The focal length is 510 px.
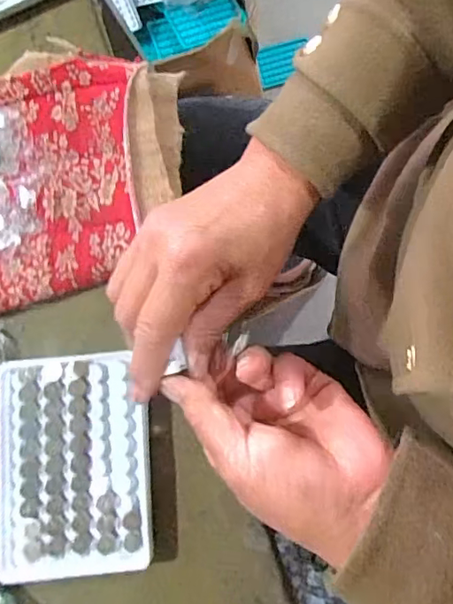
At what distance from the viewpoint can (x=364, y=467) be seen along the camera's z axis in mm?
259

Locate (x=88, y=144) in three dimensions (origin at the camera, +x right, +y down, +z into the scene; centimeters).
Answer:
(-9.7, -11.5, 36.2)

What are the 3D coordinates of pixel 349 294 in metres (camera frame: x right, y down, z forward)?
(0.103, -0.009, 0.418)

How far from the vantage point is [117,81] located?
35.8 centimetres

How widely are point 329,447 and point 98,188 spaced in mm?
227

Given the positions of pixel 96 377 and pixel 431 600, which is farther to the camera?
pixel 96 377

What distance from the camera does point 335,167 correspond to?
0.893ft

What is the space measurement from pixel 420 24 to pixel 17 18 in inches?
11.92

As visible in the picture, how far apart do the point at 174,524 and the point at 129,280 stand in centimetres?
17.9

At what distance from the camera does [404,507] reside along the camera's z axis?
0.821ft

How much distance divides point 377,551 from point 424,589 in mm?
23

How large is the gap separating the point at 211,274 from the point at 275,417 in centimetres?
9.5

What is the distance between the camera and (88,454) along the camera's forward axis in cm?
36.2

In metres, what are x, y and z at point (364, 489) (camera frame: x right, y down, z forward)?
(0.066, 0.084, 0.255)

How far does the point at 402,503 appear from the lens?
25.1cm

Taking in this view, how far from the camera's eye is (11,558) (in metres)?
0.370

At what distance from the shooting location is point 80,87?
358mm

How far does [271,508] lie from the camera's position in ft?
0.849

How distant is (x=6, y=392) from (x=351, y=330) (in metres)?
0.247
